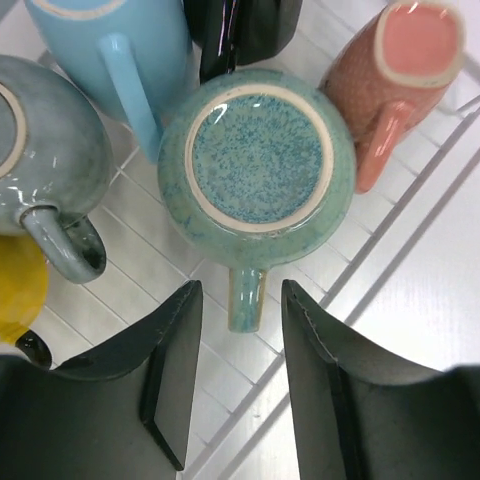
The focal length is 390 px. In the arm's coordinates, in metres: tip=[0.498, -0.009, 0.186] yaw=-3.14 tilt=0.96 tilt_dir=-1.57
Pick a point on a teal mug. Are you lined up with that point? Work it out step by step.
Teal mug: at (125, 50)
Going straight down, the gripper lands at: (241, 287)
Offset right in the picture ≈ -0.054 m
Offset up in the picture ≈ 0.112 m
Picture right, in the arm's axes = (cos(yaw), sin(yaw)) = (cos(-3.14), sin(-3.14)) = (-1.000, -0.002)
Picture up, in the arm's axes = (-sin(yaw), cos(yaw)) = (0.002, -1.000)
Move = offset right * picture right + offset up * picture up = -0.054 * (-1.000, -0.002) + 0.112 * (0.002, -1.000) = (0.054, -0.112) m
New position = tip + move = (0.498, -0.009) + (0.054, -0.112) = (0.552, -0.121) m
Distance to move = sqrt(0.054^2 + (-0.112)^2) = 0.124 m
Lined up (within 0.02 m)? 0.124 >= 0.02, so no
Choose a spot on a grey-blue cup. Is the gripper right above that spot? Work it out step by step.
Grey-blue cup: at (14, 147)
Going straight down, the gripper lands at: (241, 287)
Offset right in the picture ≈ -0.108 m
Offset up in the picture ≈ 0.067 m
Picture right, in the arm's axes = (cos(yaw), sin(yaw)) = (cos(-3.14), sin(-3.14)) = (-1.000, -0.002)
Picture up, in the arm's axes = (-sin(yaw), cos(yaw)) = (0.002, -1.000)
Move = offset right * picture right + offset up * picture up = -0.108 * (-1.000, -0.002) + 0.067 * (0.002, -1.000) = (0.108, -0.067) m
New position = tip + move = (0.498, -0.009) + (0.108, -0.067) = (0.606, -0.076) m
Distance to move = sqrt(0.108^2 + (-0.067)^2) = 0.127 m
Lined up (within 0.02 m)? 0.127 >= 0.02, so no
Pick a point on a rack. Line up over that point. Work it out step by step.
Rack: at (240, 405)
Going straight down, the gripper lands at: (241, 287)
Offset right in the picture ≈ -0.002 m
Offset up in the picture ≈ -0.084 m
Picture right, in the arm's axes = (cos(yaw), sin(yaw)) = (cos(-3.14), sin(-3.14)) = (-1.000, -0.002)
Picture up, in the arm's axes = (-sin(yaw), cos(yaw)) = (0.002, -1.000)
Move = offset right * picture right + offset up * picture up = -0.002 * (-1.000, -0.002) + (-0.084) * (0.002, -1.000) = (0.002, 0.084) m
New position = tip + move = (0.498, -0.009) + (0.002, 0.084) = (0.500, 0.075) m
Distance to move = sqrt(0.002^2 + 0.084^2) = 0.084 m
Lined up before the move (within 0.02 m)? 0.084 >= 0.02, so no
